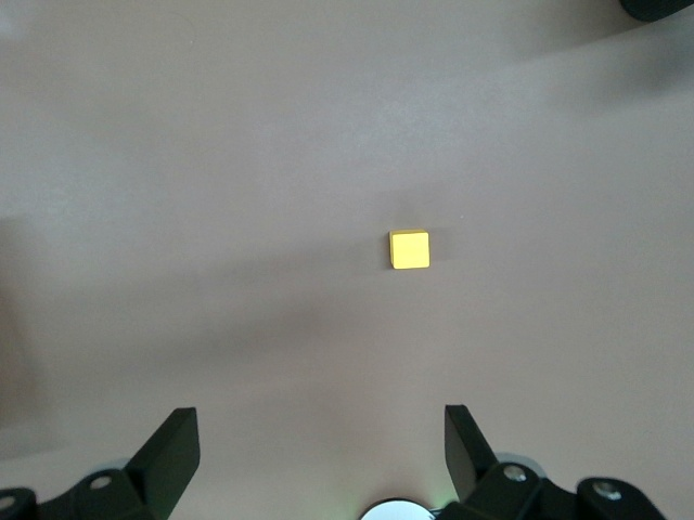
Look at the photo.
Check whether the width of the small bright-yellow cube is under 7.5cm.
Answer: yep
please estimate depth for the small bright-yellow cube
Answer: 58.6cm or so.
